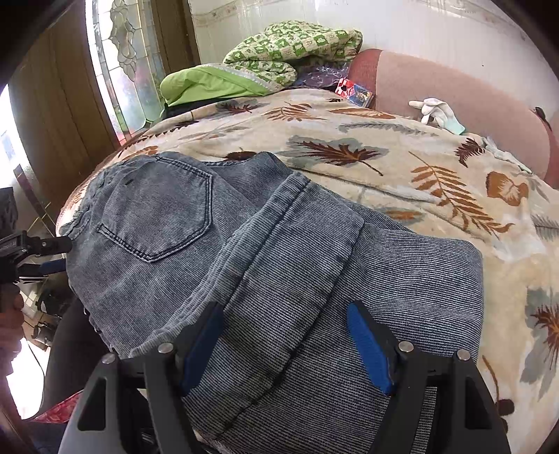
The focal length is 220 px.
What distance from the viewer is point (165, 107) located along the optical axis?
504 millimetres

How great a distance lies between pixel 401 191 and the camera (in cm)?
20.1

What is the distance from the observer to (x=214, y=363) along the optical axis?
0.095m

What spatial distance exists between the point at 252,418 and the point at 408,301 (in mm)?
105

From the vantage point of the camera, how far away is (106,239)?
153 millimetres

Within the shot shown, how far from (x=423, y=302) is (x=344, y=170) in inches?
6.93

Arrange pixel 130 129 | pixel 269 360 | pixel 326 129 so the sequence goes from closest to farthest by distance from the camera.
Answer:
1. pixel 269 360
2. pixel 326 129
3. pixel 130 129

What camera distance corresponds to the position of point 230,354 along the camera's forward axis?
0.099 meters

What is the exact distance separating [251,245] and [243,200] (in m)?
0.055

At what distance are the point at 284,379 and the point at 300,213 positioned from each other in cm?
10.2

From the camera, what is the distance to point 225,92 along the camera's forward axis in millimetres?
476

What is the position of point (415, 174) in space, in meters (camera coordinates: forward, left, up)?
(0.227, -0.170, 0.092)

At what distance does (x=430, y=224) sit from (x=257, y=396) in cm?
19.5

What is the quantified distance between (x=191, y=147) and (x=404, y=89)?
0.556 m

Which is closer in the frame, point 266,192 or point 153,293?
point 153,293

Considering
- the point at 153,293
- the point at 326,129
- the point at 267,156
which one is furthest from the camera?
the point at 326,129

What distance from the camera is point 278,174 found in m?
0.200

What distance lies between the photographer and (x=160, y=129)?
449 millimetres

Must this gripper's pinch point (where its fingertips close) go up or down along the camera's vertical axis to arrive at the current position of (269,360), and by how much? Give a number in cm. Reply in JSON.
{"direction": "down", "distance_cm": 2.1}

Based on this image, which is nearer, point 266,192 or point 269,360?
point 269,360

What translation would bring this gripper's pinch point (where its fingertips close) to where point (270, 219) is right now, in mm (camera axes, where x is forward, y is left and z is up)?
(10, 10, 54)

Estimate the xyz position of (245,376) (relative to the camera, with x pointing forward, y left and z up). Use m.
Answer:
(0.092, 0.019, -0.065)

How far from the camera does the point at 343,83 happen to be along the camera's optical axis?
1.573 feet

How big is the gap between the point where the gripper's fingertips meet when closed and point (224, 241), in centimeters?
6.4

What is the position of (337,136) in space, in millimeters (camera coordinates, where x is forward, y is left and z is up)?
(310, -88, 180)

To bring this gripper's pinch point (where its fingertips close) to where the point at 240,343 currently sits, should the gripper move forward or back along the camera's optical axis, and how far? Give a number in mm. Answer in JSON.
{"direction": "back", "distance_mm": 27}

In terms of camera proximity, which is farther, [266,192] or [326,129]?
[326,129]
